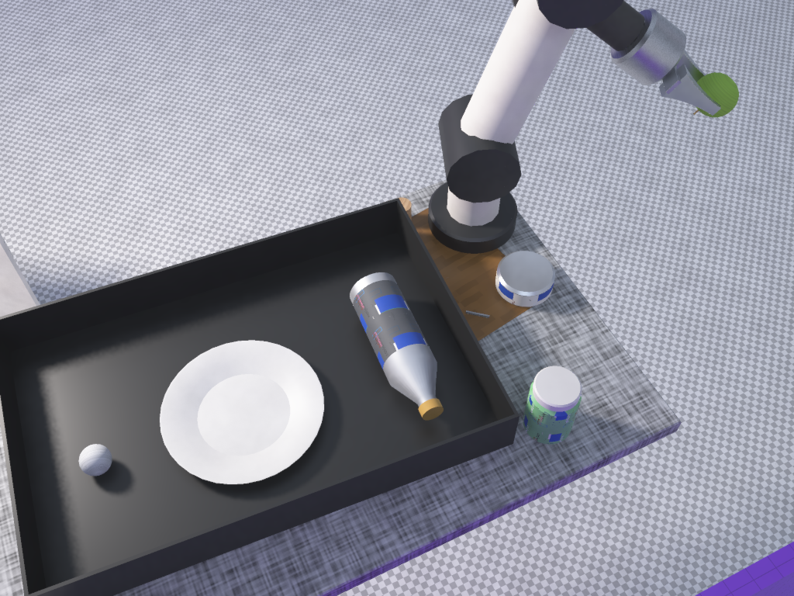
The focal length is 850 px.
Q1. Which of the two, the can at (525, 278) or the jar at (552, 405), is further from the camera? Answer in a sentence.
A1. It's the can.

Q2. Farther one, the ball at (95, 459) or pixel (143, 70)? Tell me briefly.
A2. pixel (143, 70)

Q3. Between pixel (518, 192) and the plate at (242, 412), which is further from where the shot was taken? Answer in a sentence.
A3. Pixel (518, 192) is deeper.

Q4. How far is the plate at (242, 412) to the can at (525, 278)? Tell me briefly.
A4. Around 44.4 centimeters, point to point.

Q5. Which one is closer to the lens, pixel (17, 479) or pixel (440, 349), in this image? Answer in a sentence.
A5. Pixel (17, 479) is closest.

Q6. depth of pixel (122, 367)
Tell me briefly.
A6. Roughly 118.4 centimeters from the viewpoint.

